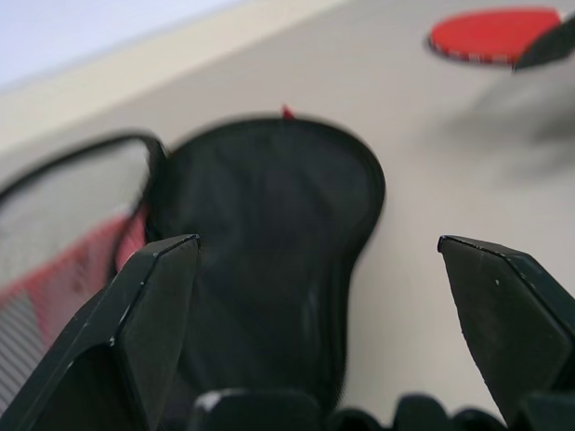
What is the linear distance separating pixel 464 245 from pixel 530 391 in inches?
1.41

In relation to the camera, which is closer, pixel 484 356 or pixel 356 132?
pixel 484 356

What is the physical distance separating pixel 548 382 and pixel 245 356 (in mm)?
144

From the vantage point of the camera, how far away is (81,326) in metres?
0.061

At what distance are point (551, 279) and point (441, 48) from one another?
16.46 inches

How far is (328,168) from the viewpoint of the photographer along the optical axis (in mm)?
281

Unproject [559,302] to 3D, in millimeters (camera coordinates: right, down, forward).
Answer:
(49, 16, 65)

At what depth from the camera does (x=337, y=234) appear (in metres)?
0.232

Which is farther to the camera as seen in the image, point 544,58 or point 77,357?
point 544,58

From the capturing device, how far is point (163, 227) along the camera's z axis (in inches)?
9.87

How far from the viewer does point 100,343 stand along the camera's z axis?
0.189 ft

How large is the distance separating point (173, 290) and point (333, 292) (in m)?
0.132

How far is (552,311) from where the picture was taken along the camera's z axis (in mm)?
63

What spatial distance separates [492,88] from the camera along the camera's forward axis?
34.1 centimetres

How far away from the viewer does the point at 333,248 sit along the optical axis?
224mm

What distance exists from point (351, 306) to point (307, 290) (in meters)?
0.026

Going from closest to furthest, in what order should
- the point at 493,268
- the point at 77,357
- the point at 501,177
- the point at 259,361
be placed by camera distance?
1. the point at 77,357
2. the point at 493,268
3. the point at 259,361
4. the point at 501,177

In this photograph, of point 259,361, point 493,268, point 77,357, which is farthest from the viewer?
point 259,361

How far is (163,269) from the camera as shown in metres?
0.077

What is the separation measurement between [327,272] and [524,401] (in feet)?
0.519

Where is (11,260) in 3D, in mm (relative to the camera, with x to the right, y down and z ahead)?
(-198, 32, 264)

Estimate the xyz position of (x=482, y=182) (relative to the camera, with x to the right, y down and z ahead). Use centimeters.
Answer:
(13.5, -2.3, 25.2)

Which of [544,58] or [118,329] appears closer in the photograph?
[118,329]
